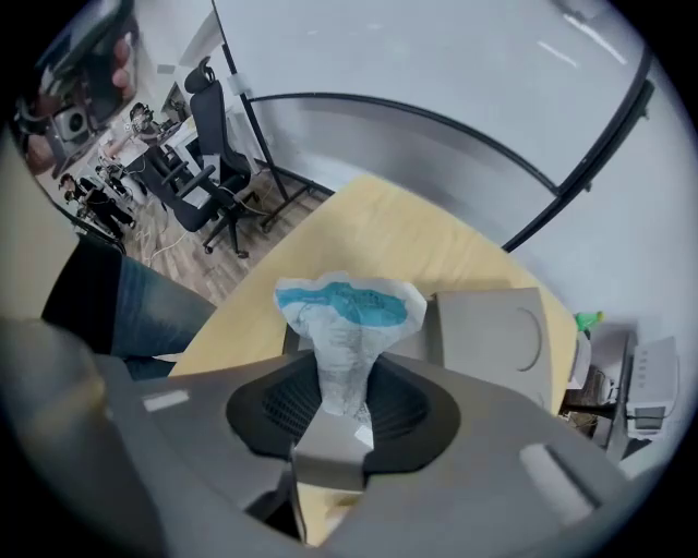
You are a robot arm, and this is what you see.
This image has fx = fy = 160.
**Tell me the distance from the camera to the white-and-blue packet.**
roughly 9.4 cm

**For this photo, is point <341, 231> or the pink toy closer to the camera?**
No pink toy in view, so I can't say.

